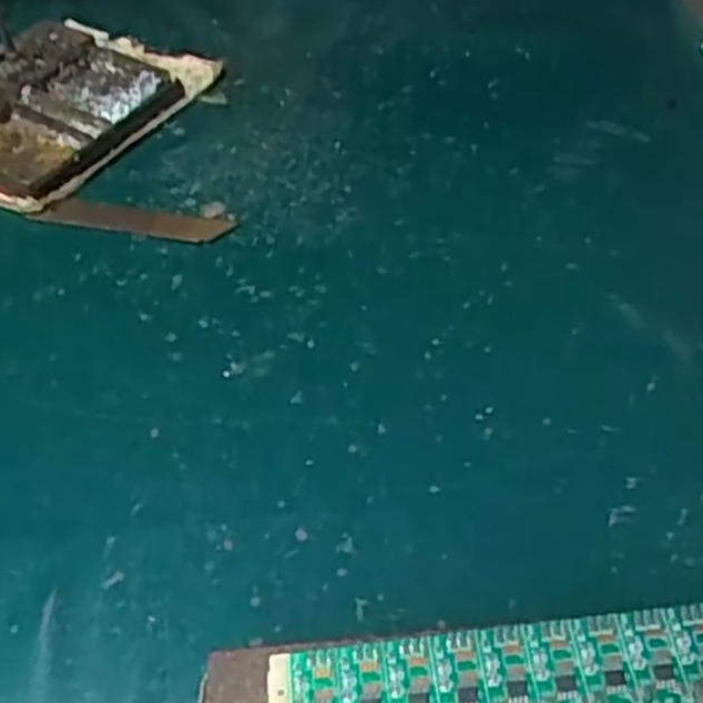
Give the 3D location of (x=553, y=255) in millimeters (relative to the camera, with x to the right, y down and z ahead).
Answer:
(85, -40, 378)

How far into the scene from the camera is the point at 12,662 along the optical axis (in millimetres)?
262

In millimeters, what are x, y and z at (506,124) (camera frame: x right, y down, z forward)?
(78, -114, 451)

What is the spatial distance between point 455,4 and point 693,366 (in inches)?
12.35

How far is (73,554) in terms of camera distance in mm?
288

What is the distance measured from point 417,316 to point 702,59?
252 mm

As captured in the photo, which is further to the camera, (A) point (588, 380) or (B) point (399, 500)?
(A) point (588, 380)

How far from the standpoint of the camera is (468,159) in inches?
17.09

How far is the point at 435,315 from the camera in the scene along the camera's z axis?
357 millimetres

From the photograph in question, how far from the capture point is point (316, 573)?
0.278m

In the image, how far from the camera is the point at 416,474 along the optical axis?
30.3 cm

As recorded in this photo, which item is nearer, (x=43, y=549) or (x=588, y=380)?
(x=43, y=549)

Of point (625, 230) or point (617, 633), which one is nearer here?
point (617, 633)

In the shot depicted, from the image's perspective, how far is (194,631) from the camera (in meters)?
0.267

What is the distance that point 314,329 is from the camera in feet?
1.165

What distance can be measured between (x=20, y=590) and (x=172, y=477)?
0.200 ft

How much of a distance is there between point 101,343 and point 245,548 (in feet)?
0.391

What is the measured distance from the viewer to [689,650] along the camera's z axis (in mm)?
220

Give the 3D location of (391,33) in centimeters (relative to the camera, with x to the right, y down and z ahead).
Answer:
(2.3, -18.4, 52.2)

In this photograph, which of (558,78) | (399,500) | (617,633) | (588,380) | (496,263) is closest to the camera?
(617,633)

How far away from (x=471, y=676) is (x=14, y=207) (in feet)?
1.041

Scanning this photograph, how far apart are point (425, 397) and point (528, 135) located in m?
0.174

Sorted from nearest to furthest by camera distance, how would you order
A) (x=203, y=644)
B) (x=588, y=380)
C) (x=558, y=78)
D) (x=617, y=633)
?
(x=617, y=633) → (x=203, y=644) → (x=588, y=380) → (x=558, y=78)
